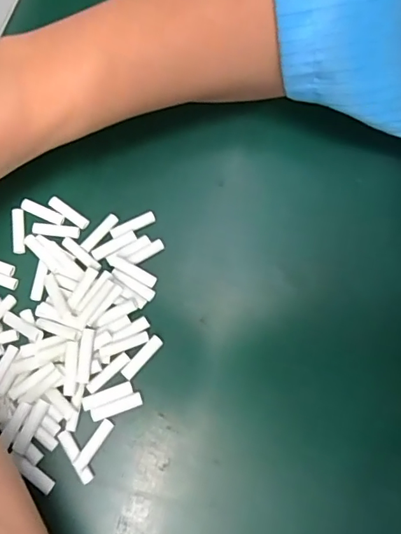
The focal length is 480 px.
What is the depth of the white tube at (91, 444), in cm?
20.0
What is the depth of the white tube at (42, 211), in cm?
23.7
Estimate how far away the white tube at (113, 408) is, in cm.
20.4
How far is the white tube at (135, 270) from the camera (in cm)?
22.2
